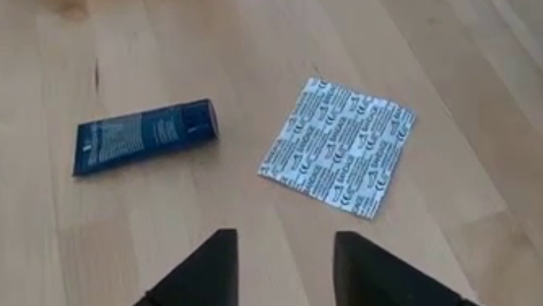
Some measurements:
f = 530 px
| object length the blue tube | 10 centimeters |
